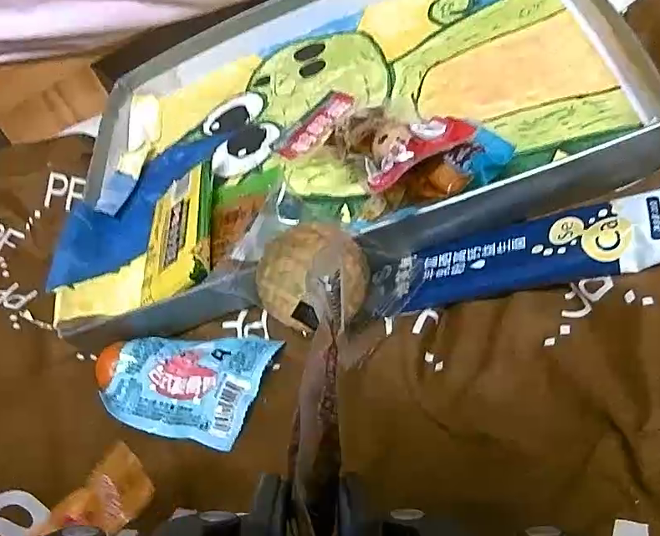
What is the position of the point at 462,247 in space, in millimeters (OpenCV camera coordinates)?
(61, -10, 287)

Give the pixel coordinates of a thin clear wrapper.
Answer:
[317,432]

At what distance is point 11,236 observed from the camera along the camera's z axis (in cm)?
43.8

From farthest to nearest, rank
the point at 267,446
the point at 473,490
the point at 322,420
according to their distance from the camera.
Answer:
the point at 267,446 → the point at 473,490 → the point at 322,420

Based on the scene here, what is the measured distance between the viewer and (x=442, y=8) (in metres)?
0.413

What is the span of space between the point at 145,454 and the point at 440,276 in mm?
166

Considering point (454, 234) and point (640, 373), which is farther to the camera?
point (454, 234)

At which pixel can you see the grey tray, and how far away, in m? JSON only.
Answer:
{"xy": [652, 144], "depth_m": 0.247}

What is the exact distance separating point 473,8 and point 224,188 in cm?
21.0

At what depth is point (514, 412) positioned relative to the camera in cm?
22.8

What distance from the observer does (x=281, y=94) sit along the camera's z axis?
16.92 inches

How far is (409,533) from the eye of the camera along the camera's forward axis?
0.304ft

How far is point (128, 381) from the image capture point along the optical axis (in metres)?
0.316

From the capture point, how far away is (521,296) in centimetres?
26.5

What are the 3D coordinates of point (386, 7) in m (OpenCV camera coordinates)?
(0.042, -0.196, 0.439)

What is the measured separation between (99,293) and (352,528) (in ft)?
1.035

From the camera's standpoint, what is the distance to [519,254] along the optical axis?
26.7cm

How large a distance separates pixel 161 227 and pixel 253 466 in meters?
0.172

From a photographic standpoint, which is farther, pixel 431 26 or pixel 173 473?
pixel 431 26
